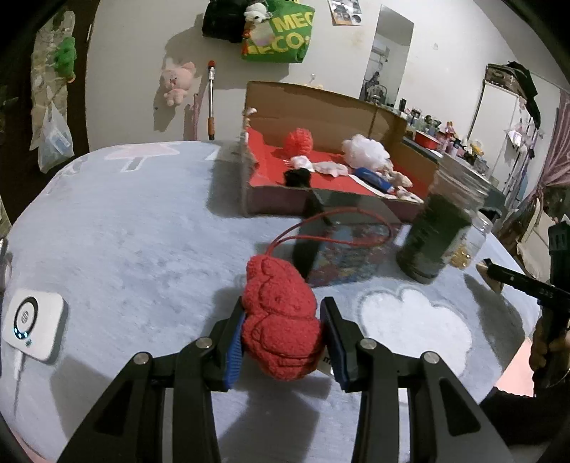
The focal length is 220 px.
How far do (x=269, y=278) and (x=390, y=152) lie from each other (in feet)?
1.64

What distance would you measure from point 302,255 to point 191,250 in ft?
0.31

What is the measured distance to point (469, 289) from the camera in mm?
201

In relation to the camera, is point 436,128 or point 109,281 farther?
point 436,128

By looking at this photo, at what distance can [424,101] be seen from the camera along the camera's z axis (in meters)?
1.12

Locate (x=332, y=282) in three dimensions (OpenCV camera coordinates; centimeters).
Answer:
(3.8, 2.8, 17.4)

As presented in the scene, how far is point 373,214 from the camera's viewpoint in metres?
0.15

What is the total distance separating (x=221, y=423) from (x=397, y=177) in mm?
421

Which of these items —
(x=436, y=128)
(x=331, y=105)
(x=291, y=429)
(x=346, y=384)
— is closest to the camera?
(x=346, y=384)

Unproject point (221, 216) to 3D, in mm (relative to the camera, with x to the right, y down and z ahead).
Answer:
(-66, -31, 216)

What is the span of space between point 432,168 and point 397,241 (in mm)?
232

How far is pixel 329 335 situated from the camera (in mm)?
92

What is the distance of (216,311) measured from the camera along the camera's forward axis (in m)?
0.14

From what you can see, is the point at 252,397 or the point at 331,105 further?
the point at 331,105

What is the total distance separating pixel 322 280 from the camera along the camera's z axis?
0.549ft

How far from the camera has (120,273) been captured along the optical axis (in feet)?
0.47

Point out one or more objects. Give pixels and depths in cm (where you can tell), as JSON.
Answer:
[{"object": "white mesh puff", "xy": [365, 153]}, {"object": "red knitted ball", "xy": [298, 139], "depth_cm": 33.9}, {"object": "red plush toy", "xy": [280, 317], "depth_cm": 9.3}, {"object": "patterned tin", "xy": [342, 253], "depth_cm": 15.1}, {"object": "open cardboard box", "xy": [314, 107], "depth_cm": 37.3}]

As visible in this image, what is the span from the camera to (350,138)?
1.411ft
